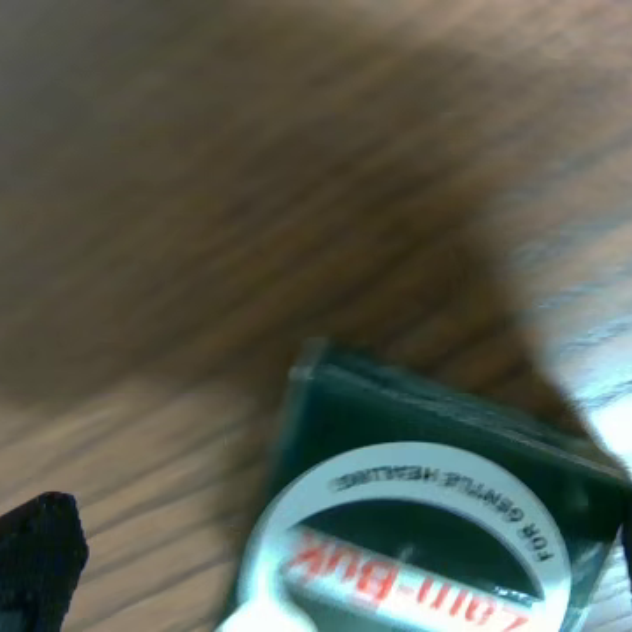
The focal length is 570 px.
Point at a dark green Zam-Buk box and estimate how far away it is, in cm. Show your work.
Pixel: (438, 525)
Edge pixels: (271, 486), (596, 580)
Size in pixels = sqrt((596 - 271)^2 + (580 - 486)^2) = 338 px
Actual size ≈ 5.9 cm
Distance = focal length * actual size / size in pixels = 570 * 5.9 / 338 = 9.9 cm
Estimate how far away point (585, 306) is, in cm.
11.4
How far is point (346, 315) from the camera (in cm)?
12.1
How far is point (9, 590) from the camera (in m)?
0.08
